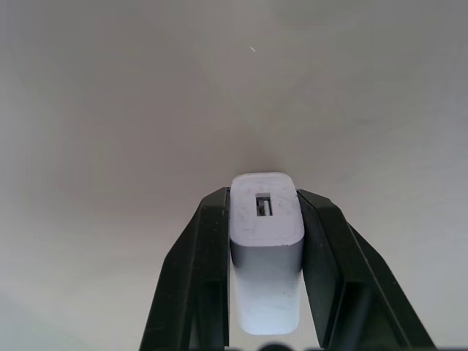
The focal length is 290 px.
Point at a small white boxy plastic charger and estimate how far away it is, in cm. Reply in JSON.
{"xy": [265, 217], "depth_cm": 8.5}
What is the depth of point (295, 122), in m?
0.097
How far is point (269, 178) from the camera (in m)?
0.096
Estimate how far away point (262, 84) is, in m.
0.090
